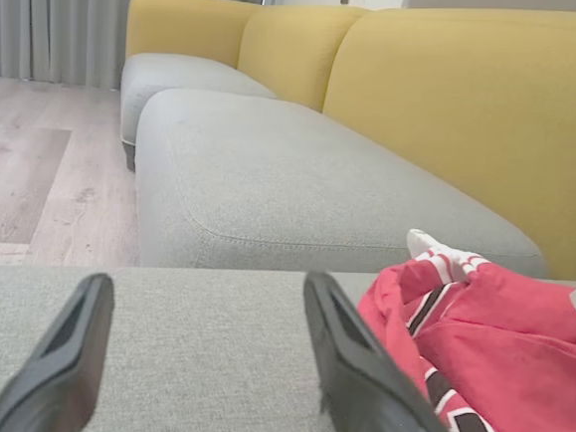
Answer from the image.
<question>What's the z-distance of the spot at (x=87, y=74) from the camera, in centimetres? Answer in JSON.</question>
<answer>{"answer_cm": 325.0}</answer>
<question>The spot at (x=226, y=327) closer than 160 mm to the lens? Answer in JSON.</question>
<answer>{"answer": false}</answer>
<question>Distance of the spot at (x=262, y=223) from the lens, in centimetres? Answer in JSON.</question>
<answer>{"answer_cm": 62.1}</answer>
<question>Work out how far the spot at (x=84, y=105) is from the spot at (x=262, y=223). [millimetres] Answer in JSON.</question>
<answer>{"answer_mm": 2399}</answer>
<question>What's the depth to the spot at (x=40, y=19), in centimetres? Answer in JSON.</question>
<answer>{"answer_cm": 303.1}</answer>
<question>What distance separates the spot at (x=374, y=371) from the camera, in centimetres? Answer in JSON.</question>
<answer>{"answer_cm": 8.1}</answer>
